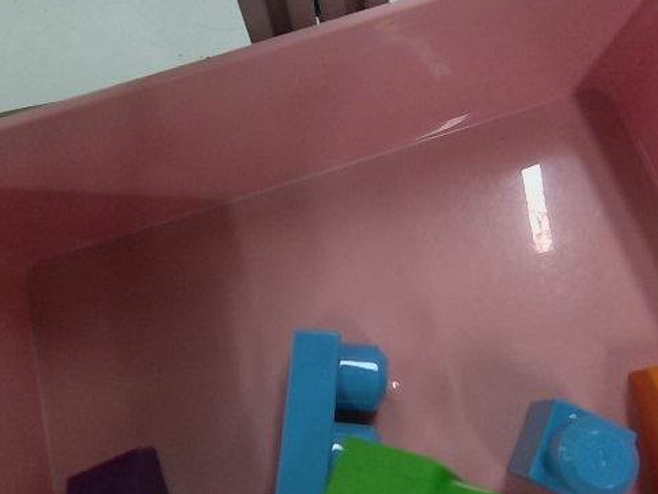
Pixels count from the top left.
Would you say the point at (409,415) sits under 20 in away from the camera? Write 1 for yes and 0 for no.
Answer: 1
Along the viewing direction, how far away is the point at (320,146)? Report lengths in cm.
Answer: 28.6 cm
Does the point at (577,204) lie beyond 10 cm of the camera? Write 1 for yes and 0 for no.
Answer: 1
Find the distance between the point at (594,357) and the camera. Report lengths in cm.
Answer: 27.2 cm
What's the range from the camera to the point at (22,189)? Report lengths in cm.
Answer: 25.2 cm
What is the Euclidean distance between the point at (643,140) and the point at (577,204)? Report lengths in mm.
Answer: 45 mm
